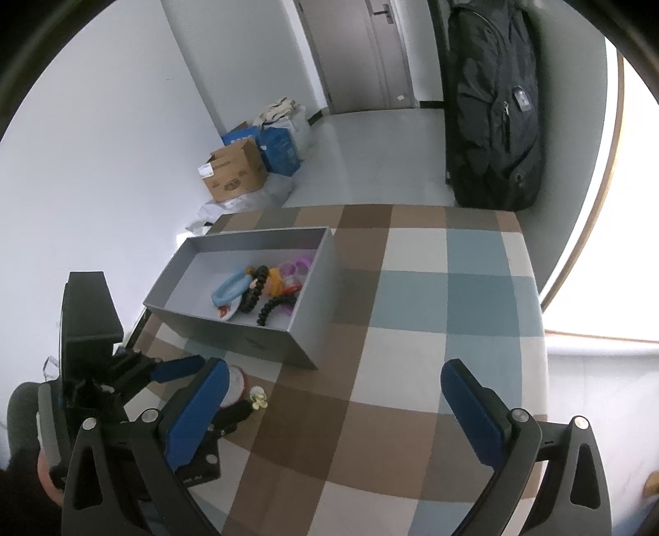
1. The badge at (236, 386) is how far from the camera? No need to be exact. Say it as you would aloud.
Twenty centimetres.
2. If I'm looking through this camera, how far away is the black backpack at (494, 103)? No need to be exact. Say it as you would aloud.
Twenty-four centimetres.
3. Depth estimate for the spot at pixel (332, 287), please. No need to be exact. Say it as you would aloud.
Twenty-two centimetres.
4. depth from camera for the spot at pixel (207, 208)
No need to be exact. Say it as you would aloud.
One hundred nine centimetres.
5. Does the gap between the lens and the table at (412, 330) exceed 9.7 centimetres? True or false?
True.
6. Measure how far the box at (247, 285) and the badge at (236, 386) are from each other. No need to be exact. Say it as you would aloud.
Ten centimetres.
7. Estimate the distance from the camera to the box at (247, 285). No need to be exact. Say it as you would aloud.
Twenty-four centimetres.
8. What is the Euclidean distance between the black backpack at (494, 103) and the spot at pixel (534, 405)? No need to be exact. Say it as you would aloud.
Thirty-seven centimetres.
